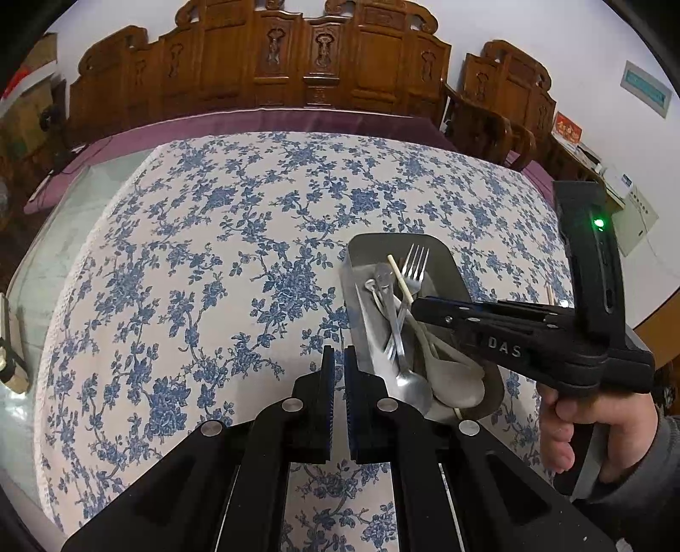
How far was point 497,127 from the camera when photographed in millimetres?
632

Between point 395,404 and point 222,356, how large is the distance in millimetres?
208

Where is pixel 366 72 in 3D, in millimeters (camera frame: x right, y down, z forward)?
(123, -976, 874)

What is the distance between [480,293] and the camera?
0.324 m

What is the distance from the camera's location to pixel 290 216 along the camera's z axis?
0.357 m

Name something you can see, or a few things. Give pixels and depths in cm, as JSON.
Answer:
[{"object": "blue-flowered tablecloth", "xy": [221, 238], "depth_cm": 31.6}, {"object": "pale chopstick", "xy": [400, 278], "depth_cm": 27.0}, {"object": "metal spoon", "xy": [408, 382], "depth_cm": 23.0}, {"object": "metal tray", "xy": [442, 255], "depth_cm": 29.1}]

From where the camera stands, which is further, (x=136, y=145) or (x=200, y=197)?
(x=136, y=145)

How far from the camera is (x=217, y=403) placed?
0.686 feet

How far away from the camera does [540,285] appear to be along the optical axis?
35.6 cm

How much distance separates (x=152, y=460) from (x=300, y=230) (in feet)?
1.080

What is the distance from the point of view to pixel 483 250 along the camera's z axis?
0.375m

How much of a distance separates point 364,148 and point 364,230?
0.275m

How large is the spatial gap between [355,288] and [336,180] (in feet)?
0.769

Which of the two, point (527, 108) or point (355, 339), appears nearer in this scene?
point (355, 339)

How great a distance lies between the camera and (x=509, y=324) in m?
0.116

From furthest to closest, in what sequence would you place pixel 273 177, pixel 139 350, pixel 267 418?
pixel 273 177
pixel 139 350
pixel 267 418

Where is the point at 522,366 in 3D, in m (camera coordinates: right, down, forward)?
(0.089, 0.038, 0.100)

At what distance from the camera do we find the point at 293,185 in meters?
0.401
